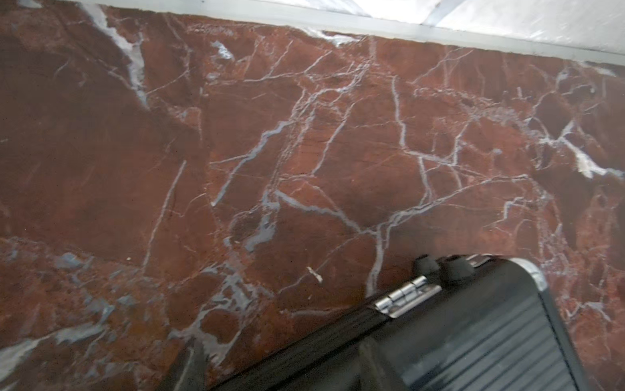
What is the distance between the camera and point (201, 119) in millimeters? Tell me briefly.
Point (201, 119) sits about 157 mm away.

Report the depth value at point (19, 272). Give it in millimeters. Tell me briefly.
Around 118 mm.

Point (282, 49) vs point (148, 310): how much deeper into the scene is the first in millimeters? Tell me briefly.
by 51 mm

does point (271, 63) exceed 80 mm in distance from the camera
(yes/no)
Yes.

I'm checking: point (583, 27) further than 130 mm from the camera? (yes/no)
Yes.

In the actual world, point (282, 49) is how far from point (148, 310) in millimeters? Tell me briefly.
Roughly 167 mm.

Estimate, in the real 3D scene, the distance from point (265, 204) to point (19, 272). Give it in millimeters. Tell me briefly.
They're about 120 mm apart.

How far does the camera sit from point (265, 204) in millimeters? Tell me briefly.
Roughly 161 mm from the viewpoint.

